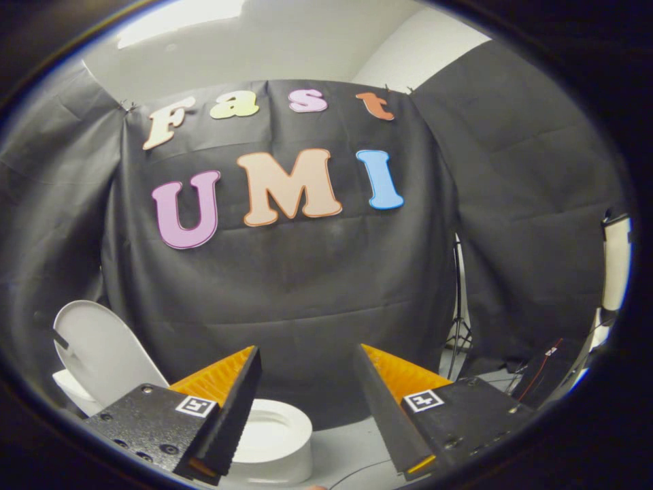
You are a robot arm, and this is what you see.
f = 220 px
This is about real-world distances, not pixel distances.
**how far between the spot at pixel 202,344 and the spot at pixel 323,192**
About 762 mm, straight-line.

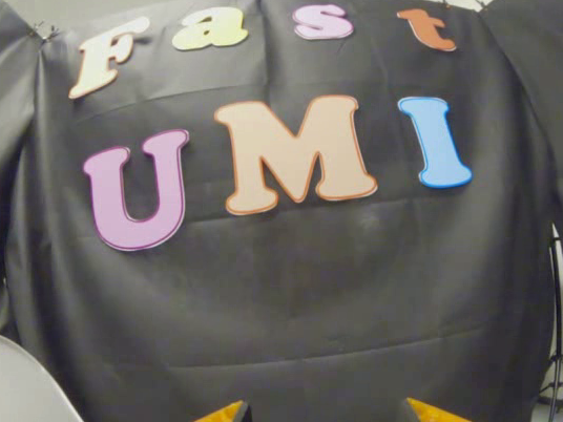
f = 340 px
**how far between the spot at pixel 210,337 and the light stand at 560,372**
About 1134 mm, straight-line.

